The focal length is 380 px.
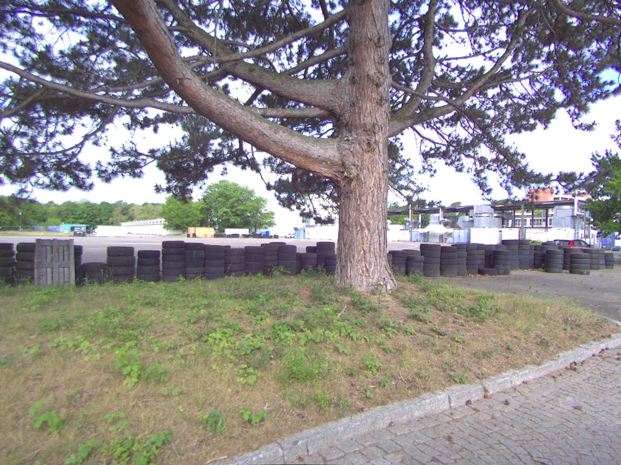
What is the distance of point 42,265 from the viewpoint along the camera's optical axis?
8.68m

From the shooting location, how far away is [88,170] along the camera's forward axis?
9.06 meters

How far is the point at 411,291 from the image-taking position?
21.8ft

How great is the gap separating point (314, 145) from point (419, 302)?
10.1 feet

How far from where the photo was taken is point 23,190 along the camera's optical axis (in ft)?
22.9

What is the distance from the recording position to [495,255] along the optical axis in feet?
50.0

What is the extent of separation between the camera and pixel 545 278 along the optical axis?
13018 millimetres

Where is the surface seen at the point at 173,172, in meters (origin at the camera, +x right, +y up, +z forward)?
(-4.36, 1.84, 12.01)

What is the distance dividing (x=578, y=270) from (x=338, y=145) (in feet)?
45.7

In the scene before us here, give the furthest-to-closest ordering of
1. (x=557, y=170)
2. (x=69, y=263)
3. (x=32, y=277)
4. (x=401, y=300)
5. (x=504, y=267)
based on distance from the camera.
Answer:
(x=504, y=267)
(x=557, y=170)
(x=69, y=263)
(x=32, y=277)
(x=401, y=300)

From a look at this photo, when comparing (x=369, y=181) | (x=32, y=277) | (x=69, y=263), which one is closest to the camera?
(x=369, y=181)

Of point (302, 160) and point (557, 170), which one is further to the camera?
point (557, 170)

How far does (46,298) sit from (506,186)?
1063 centimetres

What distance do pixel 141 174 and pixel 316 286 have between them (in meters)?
5.92

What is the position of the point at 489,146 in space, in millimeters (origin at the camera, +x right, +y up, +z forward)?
(4714, 2183, 10266)

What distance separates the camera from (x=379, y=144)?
22.3 ft

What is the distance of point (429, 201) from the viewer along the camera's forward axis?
419 inches

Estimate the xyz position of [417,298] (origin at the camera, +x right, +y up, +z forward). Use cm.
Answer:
(172, -102, 626)

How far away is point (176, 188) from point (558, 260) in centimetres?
1527

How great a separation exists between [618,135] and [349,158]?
1098 inches

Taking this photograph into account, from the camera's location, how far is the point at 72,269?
9023mm

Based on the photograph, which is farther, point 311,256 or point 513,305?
point 311,256

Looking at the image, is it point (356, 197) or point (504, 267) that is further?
point (504, 267)
